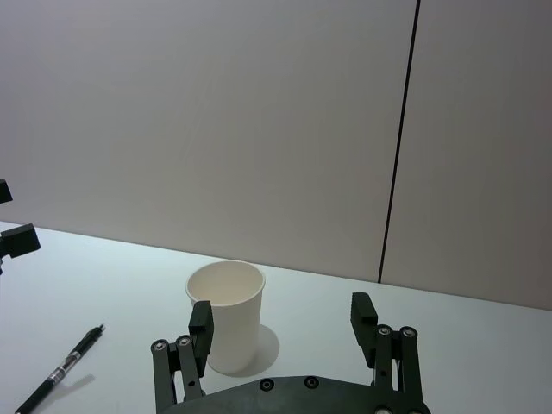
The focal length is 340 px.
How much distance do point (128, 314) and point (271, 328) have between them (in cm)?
21.6

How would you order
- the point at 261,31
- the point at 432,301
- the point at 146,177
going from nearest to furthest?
the point at 261,31 → the point at 432,301 → the point at 146,177

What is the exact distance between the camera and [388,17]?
40.1 centimetres

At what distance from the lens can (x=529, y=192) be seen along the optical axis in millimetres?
427

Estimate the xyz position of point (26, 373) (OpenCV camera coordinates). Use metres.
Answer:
(-0.310, 0.207, 0.421)

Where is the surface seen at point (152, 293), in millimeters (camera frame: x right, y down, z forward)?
(-196, 139, 545)

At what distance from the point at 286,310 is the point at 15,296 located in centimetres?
43.1

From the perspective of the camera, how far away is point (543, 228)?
438mm

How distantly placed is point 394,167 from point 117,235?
0.538 metres

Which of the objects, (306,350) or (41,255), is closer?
(306,350)

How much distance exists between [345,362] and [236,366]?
0.135 metres

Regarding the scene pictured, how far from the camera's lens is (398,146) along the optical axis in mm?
460

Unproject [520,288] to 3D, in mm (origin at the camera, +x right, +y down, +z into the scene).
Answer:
(354, 117, 483)

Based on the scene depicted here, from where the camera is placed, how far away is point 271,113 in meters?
0.493

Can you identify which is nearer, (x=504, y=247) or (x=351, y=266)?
(x=504, y=247)

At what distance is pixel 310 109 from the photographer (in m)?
0.473

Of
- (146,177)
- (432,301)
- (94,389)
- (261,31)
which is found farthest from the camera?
(146,177)

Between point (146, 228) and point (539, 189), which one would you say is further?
point (146, 228)

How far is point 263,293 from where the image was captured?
54.0 cm

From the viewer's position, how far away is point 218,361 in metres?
0.395

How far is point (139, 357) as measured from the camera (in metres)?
0.438

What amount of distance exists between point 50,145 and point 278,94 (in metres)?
0.460

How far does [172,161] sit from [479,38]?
1.529 ft
